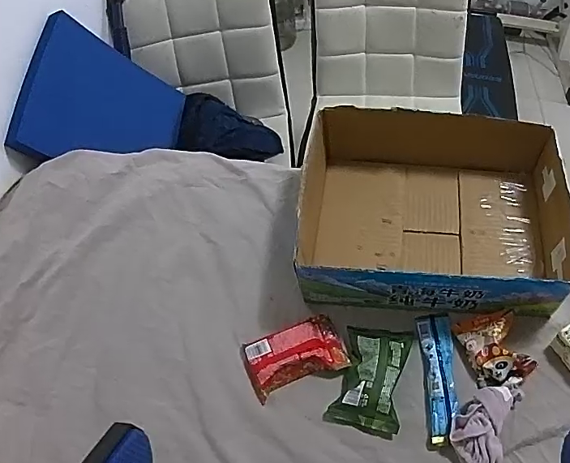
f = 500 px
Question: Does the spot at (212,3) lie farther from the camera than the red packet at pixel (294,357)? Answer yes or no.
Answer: Yes.

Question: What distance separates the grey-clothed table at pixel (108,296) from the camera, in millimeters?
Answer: 663 mm.

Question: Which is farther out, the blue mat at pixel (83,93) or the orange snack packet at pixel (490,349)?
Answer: The blue mat.

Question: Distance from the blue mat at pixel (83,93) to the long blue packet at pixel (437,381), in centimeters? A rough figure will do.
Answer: 83 cm.

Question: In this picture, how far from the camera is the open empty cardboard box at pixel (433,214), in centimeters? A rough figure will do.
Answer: 67 cm.

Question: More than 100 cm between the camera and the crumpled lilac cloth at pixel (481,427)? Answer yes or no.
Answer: No.

